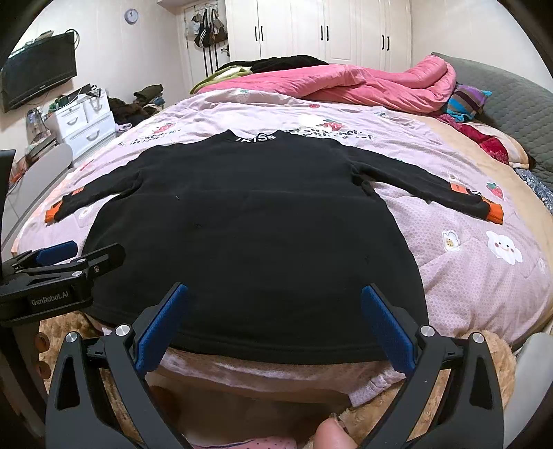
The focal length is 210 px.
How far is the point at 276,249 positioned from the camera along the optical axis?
212mm

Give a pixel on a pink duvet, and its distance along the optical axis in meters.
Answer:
[363,84], 0.891 meters

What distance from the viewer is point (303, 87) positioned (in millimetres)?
812

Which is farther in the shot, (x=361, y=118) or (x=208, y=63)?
(x=208, y=63)

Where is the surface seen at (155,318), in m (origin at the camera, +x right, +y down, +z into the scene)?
(-0.051, 0.039, 0.074)

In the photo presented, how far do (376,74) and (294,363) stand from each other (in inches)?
56.50

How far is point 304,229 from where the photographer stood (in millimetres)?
227

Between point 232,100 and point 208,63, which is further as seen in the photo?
point 208,63

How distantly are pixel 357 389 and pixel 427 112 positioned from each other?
4.616 ft

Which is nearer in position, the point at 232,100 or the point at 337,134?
the point at 337,134

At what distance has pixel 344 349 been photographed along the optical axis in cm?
14.6

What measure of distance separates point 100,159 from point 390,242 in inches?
30.81

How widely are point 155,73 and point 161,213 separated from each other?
3041 mm

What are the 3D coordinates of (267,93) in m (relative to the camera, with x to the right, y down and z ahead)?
(-0.030, -0.547, 0.751)

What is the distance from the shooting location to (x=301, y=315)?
165 mm

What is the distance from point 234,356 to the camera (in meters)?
0.157

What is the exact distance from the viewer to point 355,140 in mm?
458

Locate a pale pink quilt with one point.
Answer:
(466, 276)

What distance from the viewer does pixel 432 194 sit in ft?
0.901
